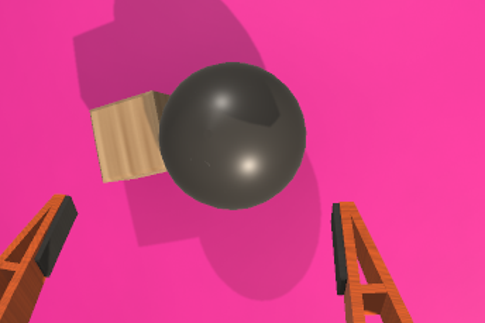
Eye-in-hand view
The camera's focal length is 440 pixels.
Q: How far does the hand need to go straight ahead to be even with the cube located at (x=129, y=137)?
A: 5.4 centimeters
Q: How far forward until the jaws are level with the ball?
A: 2.9 centimeters
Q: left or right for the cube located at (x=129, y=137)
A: left
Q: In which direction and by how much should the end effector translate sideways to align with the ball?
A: right: 0.7 centimeters
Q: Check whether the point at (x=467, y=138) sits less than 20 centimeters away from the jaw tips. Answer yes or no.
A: yes
